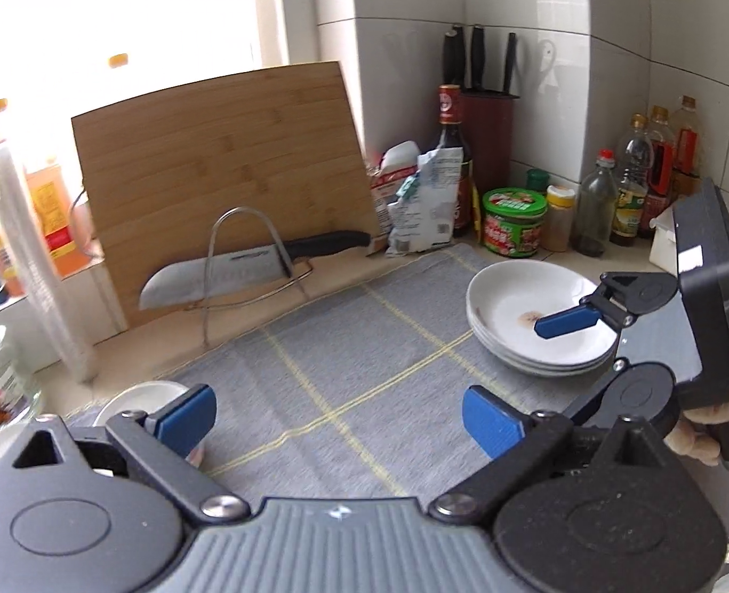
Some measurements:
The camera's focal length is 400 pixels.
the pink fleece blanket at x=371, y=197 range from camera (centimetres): not visible
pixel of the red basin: not in view
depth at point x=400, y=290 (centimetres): 53.0
